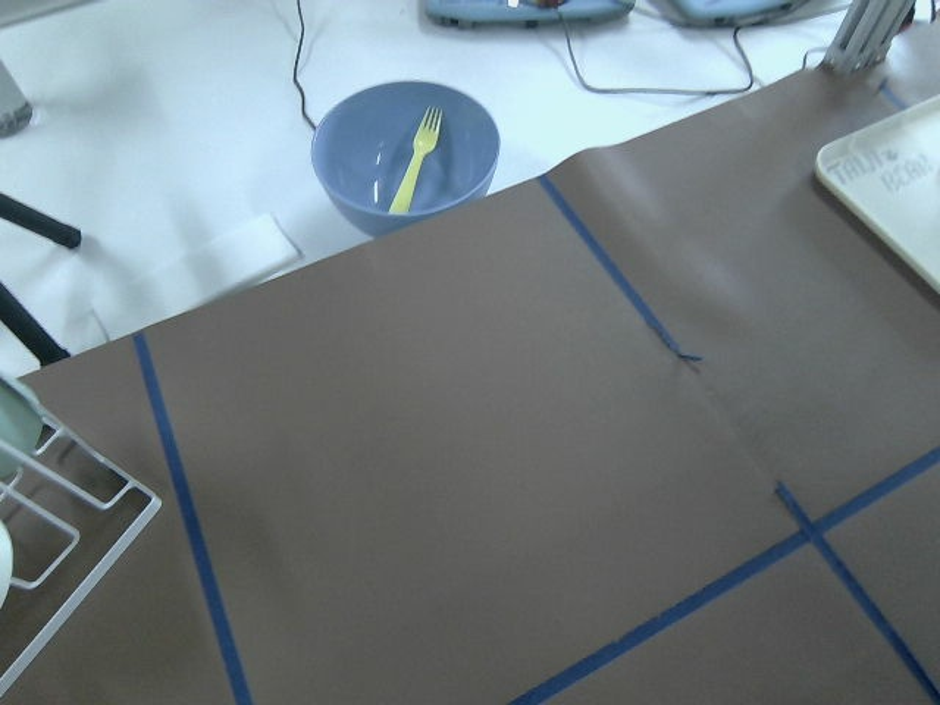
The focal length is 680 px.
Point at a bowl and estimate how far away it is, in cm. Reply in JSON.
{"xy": [360, 153], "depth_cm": 77.5}
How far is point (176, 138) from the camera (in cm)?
91.0
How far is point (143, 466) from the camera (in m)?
0.534
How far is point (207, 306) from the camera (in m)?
0.621
